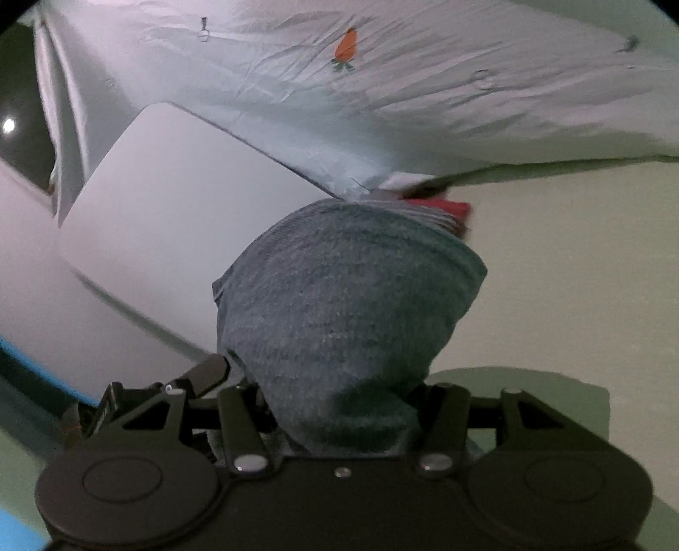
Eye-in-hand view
Operator: what depth is the white panel at (178,204) at
Robot: 51.9 centimetres.
Operator: How far does the spot at (310,30) lie from the point of view of this shot?
Robot: 31.0 centimetres.
Operator: Camera-wise, the green bed cover at (551,276) or the spot at (154,58), which is closer?
Robot: The green bed cover at (551,276).
Operator: Any idea how far the green bed cover at (551,276) is from the white panel at (178,204)?
Robot: 60.4 centimetres.
Operator: Depth order question: does the spot at (177,349) come after the spot at (248,423) going away from the camera?
Robot: Yes.
Operator: Which has the lower depth value, the spot at (169,408) or the spot at (267,180)?
Robot: The spot at (169,408).
Operator: what is distance between the spot at (310,30) and the spot at (154,58)
Robot: 34.8 centimetres.
Operator: The spot at (611,200): less than 15 centimetres from camera?
Robot: No.
